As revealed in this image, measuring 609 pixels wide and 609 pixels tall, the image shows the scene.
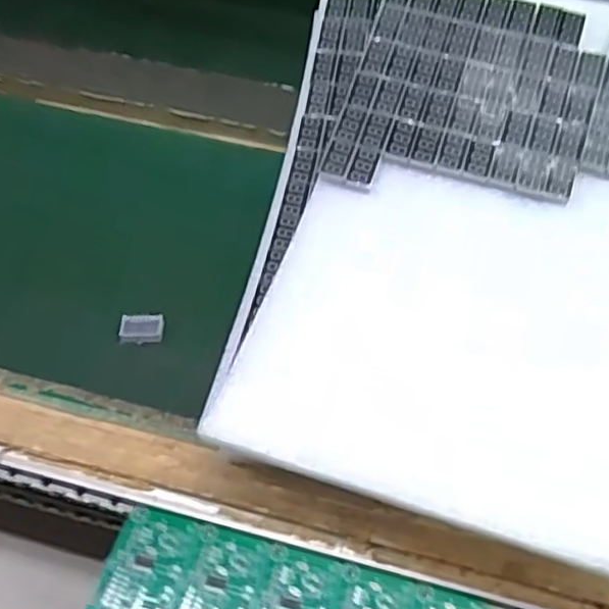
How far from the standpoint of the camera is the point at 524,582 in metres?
0.331

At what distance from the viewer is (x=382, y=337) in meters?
0.342

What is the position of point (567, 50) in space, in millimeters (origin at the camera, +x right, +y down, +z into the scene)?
(154, -149, 391)

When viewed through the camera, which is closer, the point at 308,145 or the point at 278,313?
the point at 278,313

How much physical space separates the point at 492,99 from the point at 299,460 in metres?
0.231

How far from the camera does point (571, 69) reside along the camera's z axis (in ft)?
1.275

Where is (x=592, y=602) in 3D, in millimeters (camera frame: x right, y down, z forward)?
(137, 142, 325)

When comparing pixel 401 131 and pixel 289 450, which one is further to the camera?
pixel 401 131

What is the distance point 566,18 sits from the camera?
0.397 metres

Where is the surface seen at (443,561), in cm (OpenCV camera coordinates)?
(6.8, 12.5, 33.9)

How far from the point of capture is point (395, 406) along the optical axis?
323mm

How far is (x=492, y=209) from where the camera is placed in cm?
37.4

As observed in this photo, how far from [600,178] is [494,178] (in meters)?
0.059

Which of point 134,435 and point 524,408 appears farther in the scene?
point 134,435

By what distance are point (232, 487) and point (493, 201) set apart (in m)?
0.205

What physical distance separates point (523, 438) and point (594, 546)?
0.053m

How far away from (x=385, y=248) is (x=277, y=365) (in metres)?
0.088

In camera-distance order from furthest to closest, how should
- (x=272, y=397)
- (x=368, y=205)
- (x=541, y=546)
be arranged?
(x=368, y=205)
(x=272, y=397)
(x=541, y=546)

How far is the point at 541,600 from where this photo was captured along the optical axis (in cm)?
32.9

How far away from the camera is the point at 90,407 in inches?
15.35

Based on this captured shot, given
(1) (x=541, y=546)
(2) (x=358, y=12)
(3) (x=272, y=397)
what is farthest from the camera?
(2) (x=358, y=12)

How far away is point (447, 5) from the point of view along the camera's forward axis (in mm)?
409

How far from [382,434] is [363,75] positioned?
0.696ft
